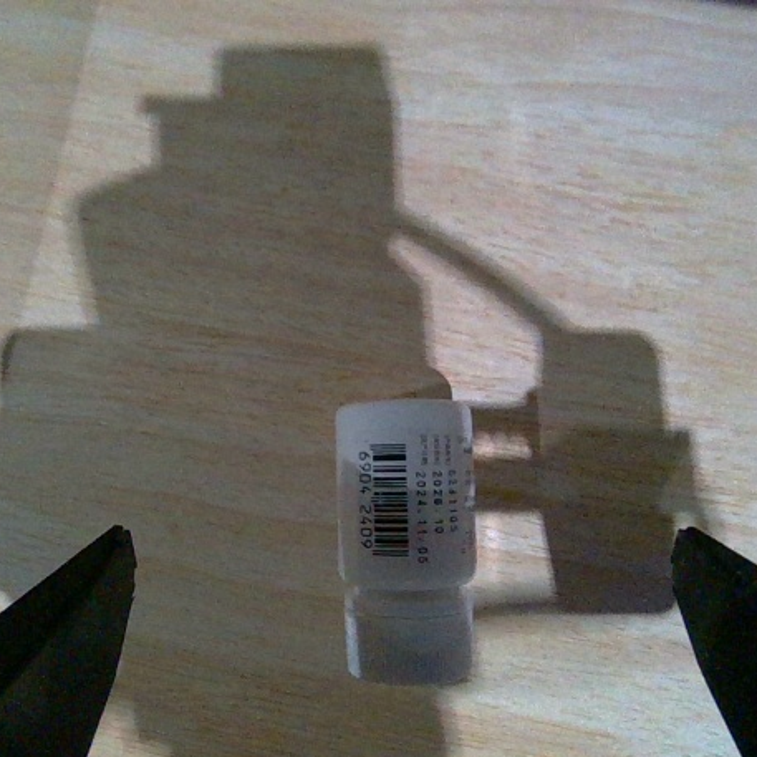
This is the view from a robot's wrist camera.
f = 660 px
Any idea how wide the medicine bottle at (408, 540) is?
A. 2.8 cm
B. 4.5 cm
A
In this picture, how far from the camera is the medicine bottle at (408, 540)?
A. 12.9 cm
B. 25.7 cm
A
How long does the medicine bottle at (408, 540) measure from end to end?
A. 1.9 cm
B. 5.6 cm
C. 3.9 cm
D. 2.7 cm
B
